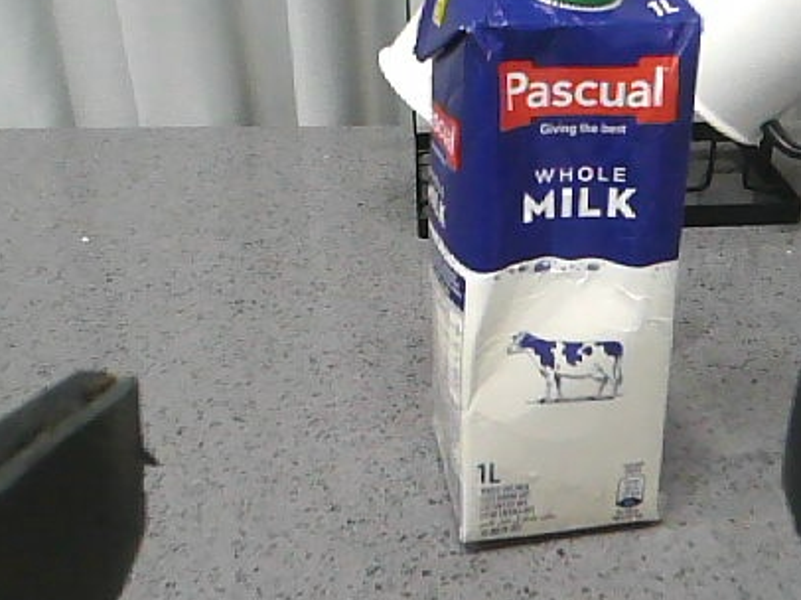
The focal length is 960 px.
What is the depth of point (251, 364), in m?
0.450
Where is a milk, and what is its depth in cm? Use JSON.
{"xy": [559, 99], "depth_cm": 28.2}
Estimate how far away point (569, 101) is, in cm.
28.3
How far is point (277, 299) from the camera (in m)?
0.501
